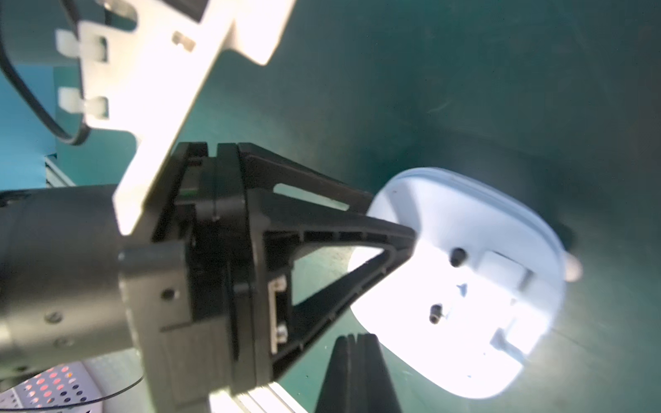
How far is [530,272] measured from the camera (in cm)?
10.9

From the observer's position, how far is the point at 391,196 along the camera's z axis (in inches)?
5.29

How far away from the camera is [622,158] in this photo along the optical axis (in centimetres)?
11.5

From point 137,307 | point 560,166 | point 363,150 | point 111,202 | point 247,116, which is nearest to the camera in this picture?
point 137,307

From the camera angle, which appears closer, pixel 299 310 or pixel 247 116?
pixel 299 310

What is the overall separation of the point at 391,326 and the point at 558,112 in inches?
4.92

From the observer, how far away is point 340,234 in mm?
108

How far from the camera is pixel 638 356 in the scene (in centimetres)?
12.5

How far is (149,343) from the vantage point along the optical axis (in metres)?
0.078

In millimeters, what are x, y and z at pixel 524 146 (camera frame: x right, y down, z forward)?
(97, -28, 134)

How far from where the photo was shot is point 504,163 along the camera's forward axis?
0.457 ft

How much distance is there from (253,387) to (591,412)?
0.548ft

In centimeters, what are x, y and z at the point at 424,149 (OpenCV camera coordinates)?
(5.5, -3.1, 16.0)

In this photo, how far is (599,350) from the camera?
13.2cm

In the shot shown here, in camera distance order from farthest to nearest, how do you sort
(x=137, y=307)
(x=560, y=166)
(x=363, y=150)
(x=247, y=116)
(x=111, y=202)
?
(x=247, y=116) > (x=363, y=150) > (x=560, y=166) > (x=111, y=202) > (x=137, y=307)

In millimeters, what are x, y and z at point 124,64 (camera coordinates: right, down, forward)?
(-62, -40, 87)

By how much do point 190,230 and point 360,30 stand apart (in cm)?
14.6

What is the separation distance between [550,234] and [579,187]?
3.7cm

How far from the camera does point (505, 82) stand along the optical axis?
0.436 ft

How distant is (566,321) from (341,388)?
135 mm

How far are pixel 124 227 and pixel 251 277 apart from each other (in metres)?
0.040

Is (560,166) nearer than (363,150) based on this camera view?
Yes

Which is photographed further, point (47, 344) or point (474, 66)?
point (474, 66)
